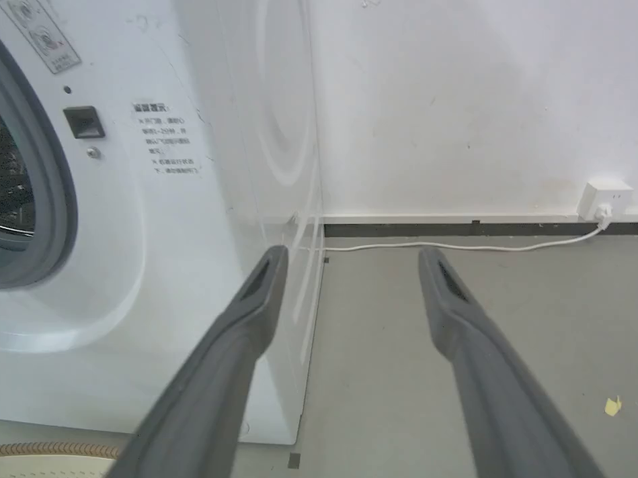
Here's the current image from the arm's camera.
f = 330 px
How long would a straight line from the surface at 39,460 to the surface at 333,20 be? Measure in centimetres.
80.1 centimetres
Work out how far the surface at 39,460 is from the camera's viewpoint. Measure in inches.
15.2 inches
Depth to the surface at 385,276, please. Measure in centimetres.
76.5 centimetres
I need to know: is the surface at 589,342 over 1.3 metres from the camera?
no
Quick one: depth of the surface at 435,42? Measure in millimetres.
616 millimetres
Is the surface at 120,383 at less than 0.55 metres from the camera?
yes
